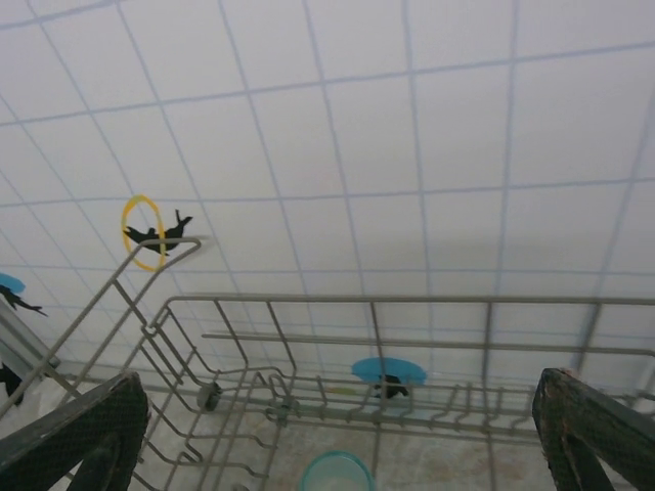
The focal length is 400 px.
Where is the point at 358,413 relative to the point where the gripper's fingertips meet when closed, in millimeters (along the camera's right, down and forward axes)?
(30, 163, 376)

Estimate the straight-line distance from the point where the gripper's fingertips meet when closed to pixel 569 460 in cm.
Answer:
5.0

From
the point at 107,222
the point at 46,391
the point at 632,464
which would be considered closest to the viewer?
the point at 632,464

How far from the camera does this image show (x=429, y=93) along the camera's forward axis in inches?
10.61

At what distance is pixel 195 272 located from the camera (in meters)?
0.443

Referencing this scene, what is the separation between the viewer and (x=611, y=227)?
0.983 feet

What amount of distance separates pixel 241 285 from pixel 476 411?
0.293 metres

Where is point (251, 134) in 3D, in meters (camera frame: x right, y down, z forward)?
(-0.064, -0.089, 0.320)

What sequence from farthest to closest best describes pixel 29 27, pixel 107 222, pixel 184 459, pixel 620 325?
1. pixel 184 459
2. pixel 107 222
3. pixel 620 325
4. pixel 29 27

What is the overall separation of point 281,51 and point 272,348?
0.344m

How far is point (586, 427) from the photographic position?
7.5 centimetres

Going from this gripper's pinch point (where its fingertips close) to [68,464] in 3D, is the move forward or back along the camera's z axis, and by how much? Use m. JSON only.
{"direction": "back", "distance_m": 0.026}

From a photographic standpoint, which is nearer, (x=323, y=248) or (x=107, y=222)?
(x=323, y=248)

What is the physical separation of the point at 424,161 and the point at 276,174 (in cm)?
12.2

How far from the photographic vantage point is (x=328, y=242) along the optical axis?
373 millimetres

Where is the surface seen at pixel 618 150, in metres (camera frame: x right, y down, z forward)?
(0.192, -0.064, 0.265)

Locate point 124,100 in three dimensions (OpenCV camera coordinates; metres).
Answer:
(-0.170, -0.119, 0.325)

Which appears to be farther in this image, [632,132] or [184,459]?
[184,459]

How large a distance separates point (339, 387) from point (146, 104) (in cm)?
37.6

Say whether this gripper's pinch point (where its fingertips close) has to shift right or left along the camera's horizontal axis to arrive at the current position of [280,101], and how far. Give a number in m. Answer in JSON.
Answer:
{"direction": "left", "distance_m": 0.040}

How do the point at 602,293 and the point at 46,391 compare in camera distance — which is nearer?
the point at 602,293

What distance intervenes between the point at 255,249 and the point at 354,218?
0.112 metres

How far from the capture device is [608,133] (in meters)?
0.259

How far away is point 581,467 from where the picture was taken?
7.9 centimetres

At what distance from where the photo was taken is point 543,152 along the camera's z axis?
27.7cm

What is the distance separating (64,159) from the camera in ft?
1.245

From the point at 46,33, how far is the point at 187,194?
6.24 inches
